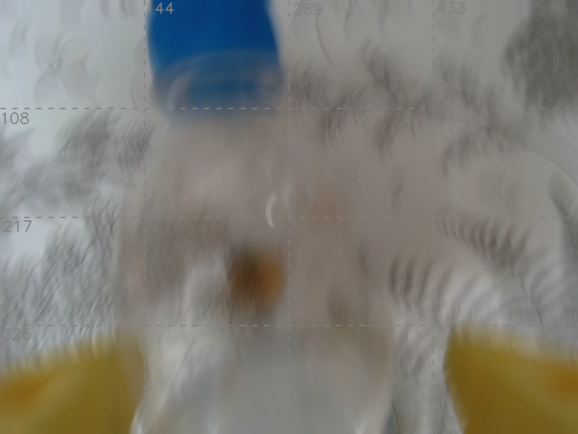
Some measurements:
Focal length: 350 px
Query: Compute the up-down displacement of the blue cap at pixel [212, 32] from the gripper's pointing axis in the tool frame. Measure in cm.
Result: Up by 7.7 cm.
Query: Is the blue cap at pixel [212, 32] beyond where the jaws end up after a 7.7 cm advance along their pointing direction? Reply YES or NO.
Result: NO.
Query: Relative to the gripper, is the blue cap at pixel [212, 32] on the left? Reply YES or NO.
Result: YES.
